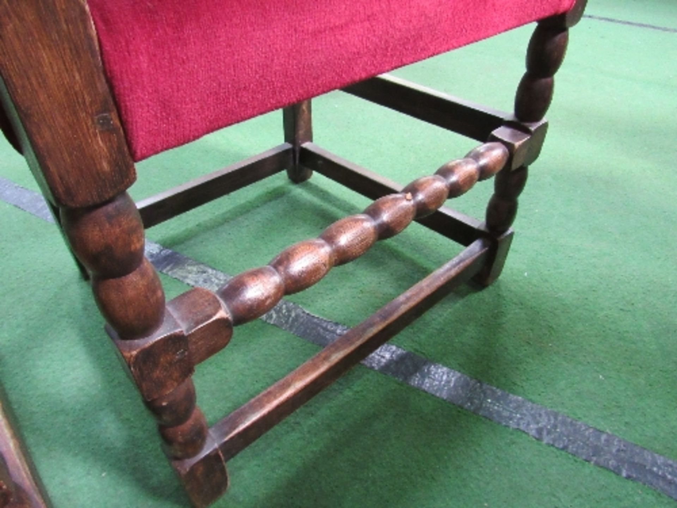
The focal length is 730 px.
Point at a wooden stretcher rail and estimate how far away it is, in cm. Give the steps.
Position in the image: (289, 275)
Opposite edges: (129, 367), (506, 147)
Size in the image = sqrt((506 - 129)**2 + (367 - 147)**2) = 436 px
Actual size ~ 38.6 cm
Depth = focal length * actual size / size in the image = 730 * 38.6 / 436 = 64.6 cm
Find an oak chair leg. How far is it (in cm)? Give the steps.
Position in the image: (526, 132)
Opposite edges: (483, 284), (579, 2)
Size in the image = sqrt((579 - 483)**2 + (284 - 2)**2) = 298 px
Actual size ~ 33.7 cm
Depth = focal length * actual size / size in the image = 730 * 33.7 / 298 = 82.6 cm
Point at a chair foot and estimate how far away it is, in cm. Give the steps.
Position in the image: (495, 260)
Opposite edges: (481, 286), (511, 229)
Size in the image = sqrt((511 - 481)**2 + (286 - 229)**2) = 64 px
Actual size ~ 8.3 cm
Depth = focal length * actual size / size in the image = 730 * 8.3 / 64 = 94.7 cm
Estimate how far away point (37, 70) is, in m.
0.471
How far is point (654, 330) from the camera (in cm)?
93.4
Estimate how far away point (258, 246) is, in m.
1.056
